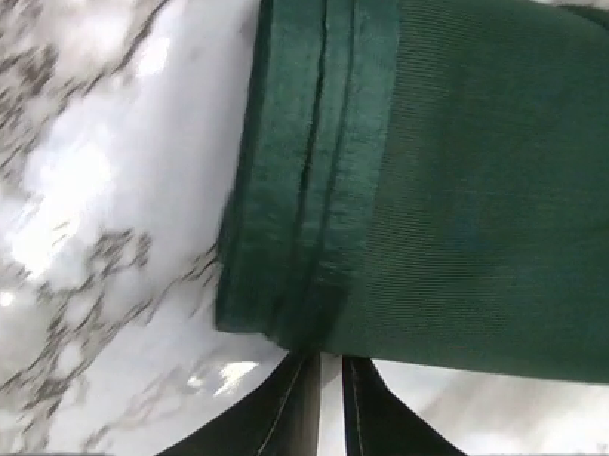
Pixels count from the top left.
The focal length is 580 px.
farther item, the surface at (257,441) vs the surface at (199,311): the surface at (199,311)
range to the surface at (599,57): 12.8 cm
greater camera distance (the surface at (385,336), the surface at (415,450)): the surface at (385,336)
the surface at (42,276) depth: 13.7 cm
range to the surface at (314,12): 11.4 cm
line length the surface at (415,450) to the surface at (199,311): 8.0 cm
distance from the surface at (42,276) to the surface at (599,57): 13.5 cm
